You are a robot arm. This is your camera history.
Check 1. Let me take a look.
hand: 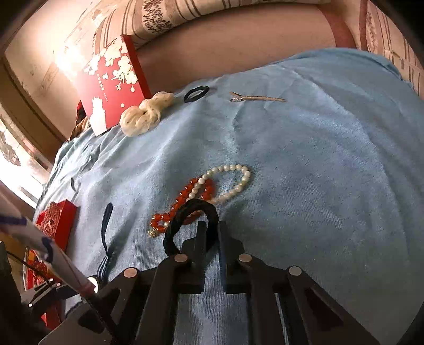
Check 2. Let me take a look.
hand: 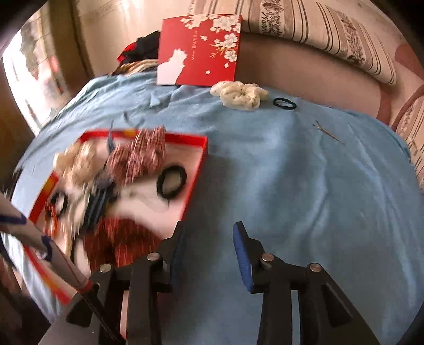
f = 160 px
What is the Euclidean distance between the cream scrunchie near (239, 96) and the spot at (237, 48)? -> 16.1 cm
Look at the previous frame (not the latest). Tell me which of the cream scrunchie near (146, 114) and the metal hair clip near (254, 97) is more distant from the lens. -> the cream scrunchie
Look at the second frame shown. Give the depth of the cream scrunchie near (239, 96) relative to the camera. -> 30.5 cm
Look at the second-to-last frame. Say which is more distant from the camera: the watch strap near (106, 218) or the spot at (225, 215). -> the watch strap near (106, 218)
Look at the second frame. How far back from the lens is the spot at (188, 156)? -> 22.6 cm
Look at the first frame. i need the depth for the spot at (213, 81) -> 31.2 cm
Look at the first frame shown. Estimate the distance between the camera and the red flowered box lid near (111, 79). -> 30.4 cm
